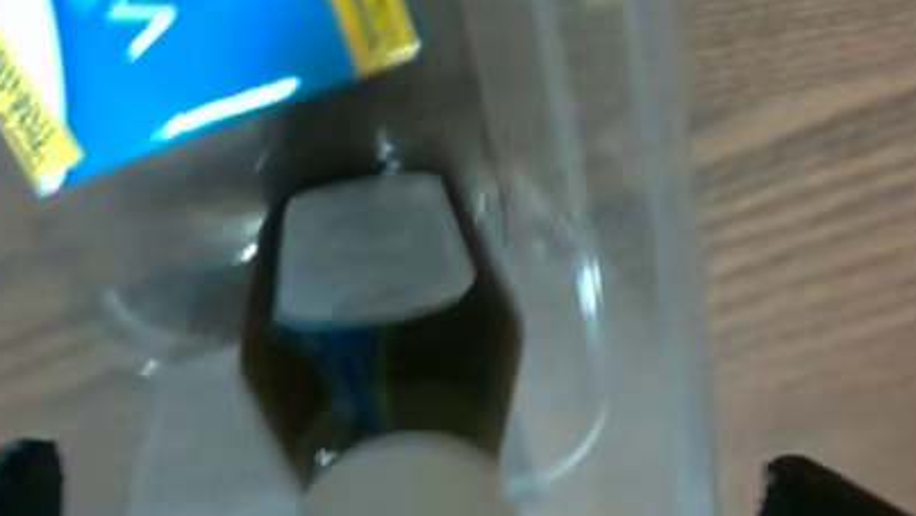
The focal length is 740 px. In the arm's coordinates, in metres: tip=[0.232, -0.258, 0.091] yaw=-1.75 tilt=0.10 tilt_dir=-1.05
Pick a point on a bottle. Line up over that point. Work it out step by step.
Bottle: at (382, 342)
Spot straight below the gripper: (400, 484)
Offset right in the image ≈ -0.002 m
Offset up in the image ≈ 0.006 m
Image right, in the arm's axes = (cos(yaw), sin(yaw)) = (cos(-1.75), sin(-1.75)) = (-0.178, -0.984)
Image up, in the arm's axes = (-sin(yaw), cos(yaw)) = (0.984, -0.178)
Move = offset right × image right + offset up × image up = -0.002 × (-0.178, -0.984) + 0.006 × (0.984, -0.178) = (0.006, 0.001) m
Target = tip + move = (0.232, -0.258) + (0.006, 0.001) = (0.238, -0.257) m
Distance to move = √(0.006² + 0.001²) = 0.006 m
Lined up before moving (within 0.02 m)? 0.006 < 0.02, so yes
